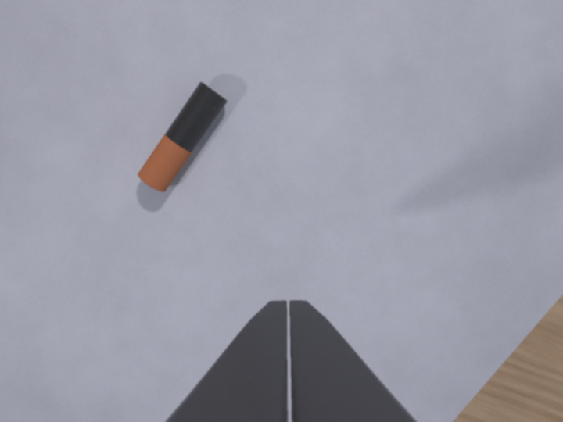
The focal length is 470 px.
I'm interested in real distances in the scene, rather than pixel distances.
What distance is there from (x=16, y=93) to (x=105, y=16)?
0.054 meters

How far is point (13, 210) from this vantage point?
0.222 meters

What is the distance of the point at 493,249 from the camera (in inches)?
8.73

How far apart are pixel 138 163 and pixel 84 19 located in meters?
0.067

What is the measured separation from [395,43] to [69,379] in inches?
8.79

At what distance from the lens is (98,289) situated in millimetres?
227

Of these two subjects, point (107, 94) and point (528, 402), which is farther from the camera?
point (528, 402)

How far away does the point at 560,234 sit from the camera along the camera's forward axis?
0.723 feet

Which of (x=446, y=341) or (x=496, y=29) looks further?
(x=446, y=341)

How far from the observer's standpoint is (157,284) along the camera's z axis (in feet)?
0.742

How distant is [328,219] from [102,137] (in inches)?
4.37

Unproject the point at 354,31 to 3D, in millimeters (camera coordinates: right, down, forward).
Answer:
(32, -79, 208)

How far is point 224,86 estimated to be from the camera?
0.696ft

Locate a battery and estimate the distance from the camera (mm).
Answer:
[181, 137], 202 mm

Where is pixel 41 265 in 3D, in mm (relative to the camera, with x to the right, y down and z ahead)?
(-115, 26, 225)

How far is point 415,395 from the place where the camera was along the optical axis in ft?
0.765

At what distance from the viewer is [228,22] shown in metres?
0.208
